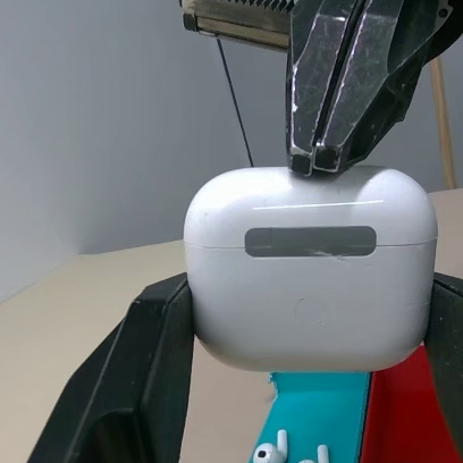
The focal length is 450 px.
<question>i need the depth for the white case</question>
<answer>0.087 metres.</answer>
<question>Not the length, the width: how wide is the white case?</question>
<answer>0.049 metres.</answer>
